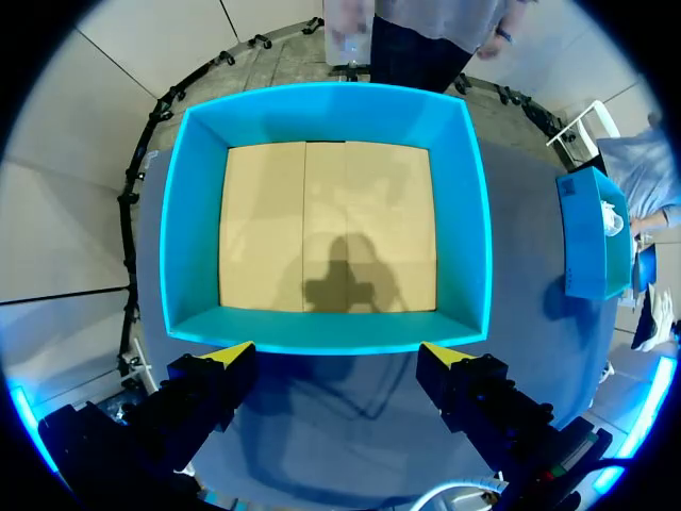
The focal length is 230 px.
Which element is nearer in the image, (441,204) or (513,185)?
(441,204)

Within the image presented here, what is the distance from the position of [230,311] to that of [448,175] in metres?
0.38

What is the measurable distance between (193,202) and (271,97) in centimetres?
17.5

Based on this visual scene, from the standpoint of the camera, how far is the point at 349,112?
0.26 m

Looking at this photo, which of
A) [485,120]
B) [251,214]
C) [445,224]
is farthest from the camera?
[485,120]

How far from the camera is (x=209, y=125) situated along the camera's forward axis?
0.827ft

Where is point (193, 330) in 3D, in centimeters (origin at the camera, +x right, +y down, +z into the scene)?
(-16.8, 8.1, 21.2)

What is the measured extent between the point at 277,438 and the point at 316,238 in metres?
0.41

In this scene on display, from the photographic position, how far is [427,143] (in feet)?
1.05

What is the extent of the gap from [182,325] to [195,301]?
0.05 metres

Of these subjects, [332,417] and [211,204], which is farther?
[332,417]

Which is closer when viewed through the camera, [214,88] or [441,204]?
[441,204]

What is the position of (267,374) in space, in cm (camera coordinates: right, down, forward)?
(-12.3, 19.7, 34.2)

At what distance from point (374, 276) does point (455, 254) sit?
0.13 meters

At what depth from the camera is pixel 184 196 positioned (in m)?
0.24

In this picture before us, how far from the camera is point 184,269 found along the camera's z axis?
243mm

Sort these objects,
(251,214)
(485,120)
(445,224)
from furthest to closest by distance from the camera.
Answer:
(485,120), (251,214), (445,224)

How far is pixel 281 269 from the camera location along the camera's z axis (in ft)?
1.11

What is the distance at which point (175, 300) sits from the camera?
21.8 centimetres

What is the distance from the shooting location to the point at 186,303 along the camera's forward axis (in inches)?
9.57

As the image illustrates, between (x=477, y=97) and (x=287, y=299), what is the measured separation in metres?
1.93

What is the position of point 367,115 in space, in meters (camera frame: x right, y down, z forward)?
(0.040, -0.201, 0.263)

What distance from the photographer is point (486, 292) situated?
20.5cm
